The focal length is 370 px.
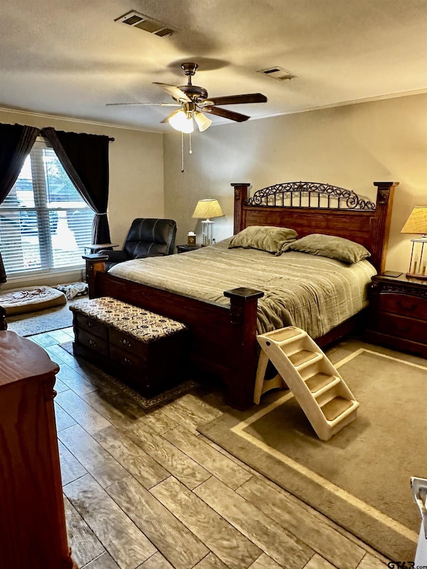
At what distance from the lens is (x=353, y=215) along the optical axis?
13.5 ft

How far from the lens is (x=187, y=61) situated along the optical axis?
2.80 m

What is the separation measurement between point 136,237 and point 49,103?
2.20 metres

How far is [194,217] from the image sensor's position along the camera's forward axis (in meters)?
5.40

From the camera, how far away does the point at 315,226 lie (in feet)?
14.6

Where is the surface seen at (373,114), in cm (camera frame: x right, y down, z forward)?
(168, -178, 392)

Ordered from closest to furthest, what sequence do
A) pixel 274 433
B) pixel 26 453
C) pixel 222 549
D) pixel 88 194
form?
pixel 26 453 < pixel 222 549 < pixel 274 433 < pixel 88 194

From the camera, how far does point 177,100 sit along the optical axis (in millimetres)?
2943

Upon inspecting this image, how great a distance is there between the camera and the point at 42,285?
539 centimetres

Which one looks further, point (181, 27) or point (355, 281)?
point (355, 281)

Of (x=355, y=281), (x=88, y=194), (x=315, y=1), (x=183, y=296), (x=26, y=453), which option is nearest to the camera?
(x=26, y=453)

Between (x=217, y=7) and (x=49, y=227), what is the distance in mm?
4237

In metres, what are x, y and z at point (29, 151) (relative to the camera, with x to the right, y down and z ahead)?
(-2.37, -1.71, 4.81)

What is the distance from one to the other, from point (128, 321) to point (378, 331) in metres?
2.43

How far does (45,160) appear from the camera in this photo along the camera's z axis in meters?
5.17

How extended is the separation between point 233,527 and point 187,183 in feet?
17.1

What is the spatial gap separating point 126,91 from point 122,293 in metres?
2.02

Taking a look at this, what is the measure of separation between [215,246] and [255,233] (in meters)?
0.59

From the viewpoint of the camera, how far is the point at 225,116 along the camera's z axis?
11.1 ft

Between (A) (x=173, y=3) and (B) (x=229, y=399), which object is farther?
(B) (x=229, y=399)

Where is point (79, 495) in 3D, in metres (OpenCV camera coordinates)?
(-0.66, 1.04, 1.85)

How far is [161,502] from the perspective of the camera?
181 centimetres

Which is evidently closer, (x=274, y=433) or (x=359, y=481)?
(x=359, y=481)
